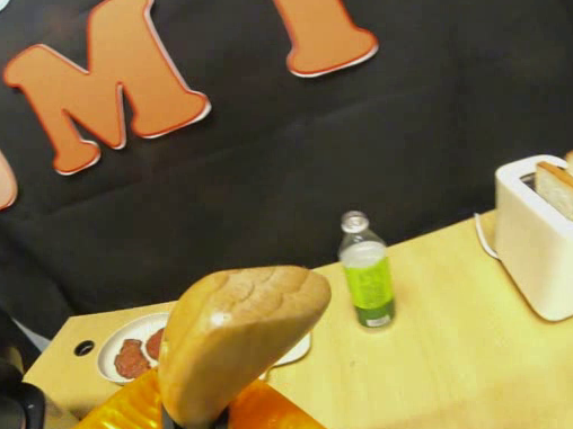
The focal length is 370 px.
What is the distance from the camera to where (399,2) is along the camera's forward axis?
512mm

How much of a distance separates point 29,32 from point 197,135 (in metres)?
0.432

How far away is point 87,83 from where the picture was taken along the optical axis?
560 millimetres

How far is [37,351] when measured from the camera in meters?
0.991

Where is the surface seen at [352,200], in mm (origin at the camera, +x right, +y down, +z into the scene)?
(131, -29, 700)

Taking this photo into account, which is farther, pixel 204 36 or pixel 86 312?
pixel 86 312

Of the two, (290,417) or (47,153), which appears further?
(47,153)

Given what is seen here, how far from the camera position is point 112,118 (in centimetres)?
60.2

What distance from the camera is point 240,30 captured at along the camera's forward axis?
0.538m

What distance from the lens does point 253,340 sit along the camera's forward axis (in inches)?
3.25

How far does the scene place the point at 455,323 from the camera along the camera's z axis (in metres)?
0.466

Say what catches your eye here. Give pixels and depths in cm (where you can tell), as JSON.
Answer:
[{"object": "white toaster", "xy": [554, 239]}, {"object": "green bottle", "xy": [368, 278], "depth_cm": 46.2}, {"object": "wooden table", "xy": [481, 385]}, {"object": "wooden spoon", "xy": [238, 340], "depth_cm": 8.1}]

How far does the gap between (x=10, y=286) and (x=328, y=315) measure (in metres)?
0.944

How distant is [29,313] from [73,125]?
2.506 feet

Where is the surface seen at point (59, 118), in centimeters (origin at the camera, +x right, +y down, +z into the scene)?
(-44.1, -22.0, 58.9)

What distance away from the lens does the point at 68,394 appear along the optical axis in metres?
0.532

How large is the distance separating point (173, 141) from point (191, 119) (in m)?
0.061

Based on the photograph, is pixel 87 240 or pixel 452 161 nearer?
pixel 452 161
